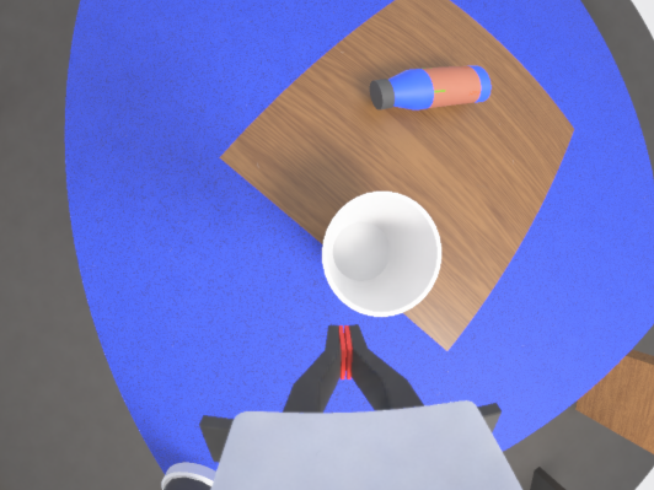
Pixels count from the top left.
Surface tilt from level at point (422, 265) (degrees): 80
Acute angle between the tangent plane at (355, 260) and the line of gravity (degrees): 90
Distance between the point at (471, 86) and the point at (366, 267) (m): 0.215
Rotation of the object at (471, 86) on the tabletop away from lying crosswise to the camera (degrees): 17
